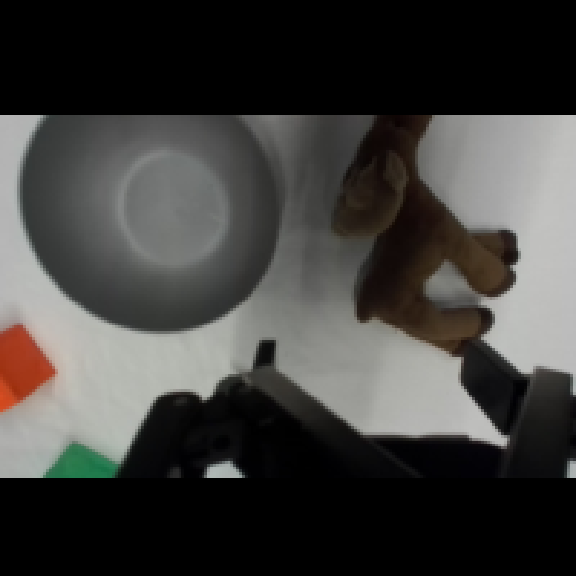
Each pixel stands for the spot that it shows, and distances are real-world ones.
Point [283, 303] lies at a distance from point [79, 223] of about 17.7 cm.
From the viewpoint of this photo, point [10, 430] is 34.1 cm away.
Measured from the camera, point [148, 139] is 28.8 cm away.
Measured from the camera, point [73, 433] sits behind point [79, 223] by 6.4 cm.
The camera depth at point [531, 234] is 32.1 cm.
